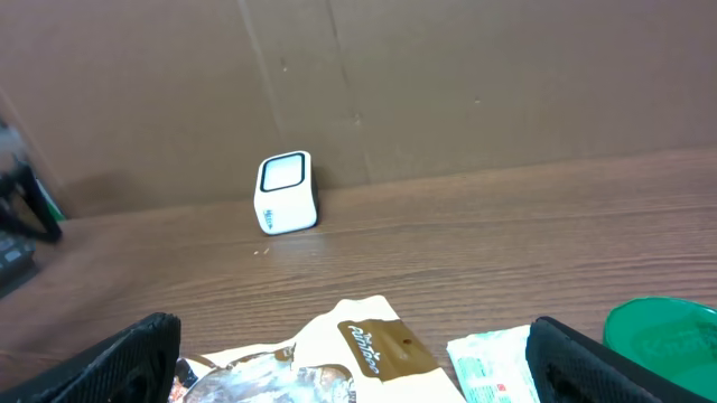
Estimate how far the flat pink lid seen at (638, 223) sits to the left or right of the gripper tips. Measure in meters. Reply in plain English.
The camera can't see the flat pink lid from here.
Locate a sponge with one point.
I can't spot any sponge.
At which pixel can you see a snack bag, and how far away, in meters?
(370, 343), 0.297 metres
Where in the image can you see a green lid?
(667, 328)
